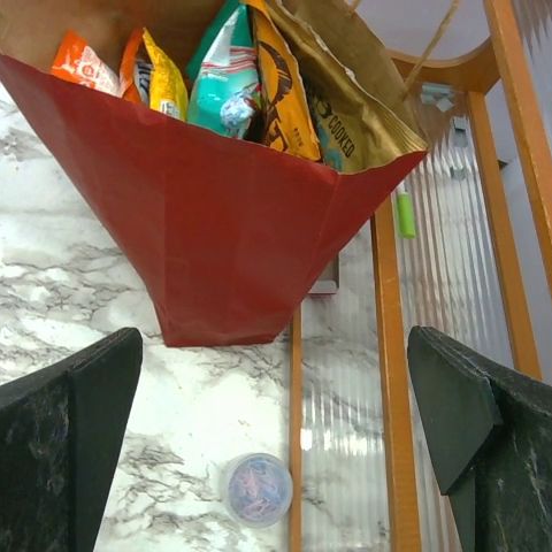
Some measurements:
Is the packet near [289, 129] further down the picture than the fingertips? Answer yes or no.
no

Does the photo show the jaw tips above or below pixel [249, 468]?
above

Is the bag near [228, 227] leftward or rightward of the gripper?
left

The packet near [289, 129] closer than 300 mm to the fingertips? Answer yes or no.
yes

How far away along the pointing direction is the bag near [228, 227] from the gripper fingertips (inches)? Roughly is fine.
6

